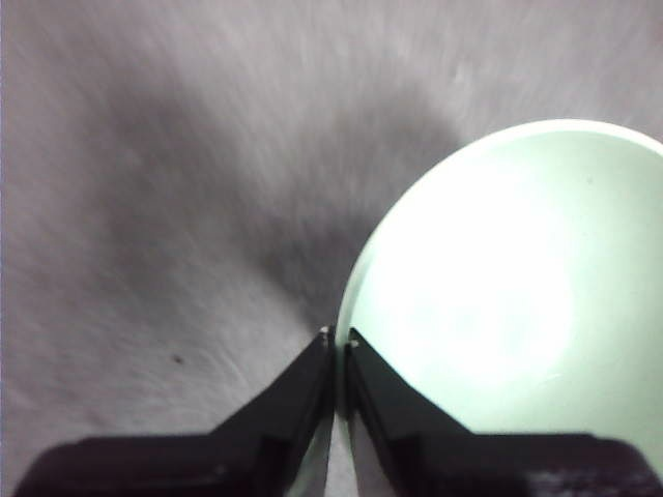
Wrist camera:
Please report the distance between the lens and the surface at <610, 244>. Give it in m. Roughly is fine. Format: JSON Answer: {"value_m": 0.16}
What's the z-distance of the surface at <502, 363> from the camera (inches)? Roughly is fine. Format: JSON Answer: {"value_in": 7}
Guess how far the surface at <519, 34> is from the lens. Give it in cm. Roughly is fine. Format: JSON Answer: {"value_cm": 30}
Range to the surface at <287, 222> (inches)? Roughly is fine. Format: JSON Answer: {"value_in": 10}
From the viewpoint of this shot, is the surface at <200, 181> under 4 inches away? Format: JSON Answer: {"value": false}
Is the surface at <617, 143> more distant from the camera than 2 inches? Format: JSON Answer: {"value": true}
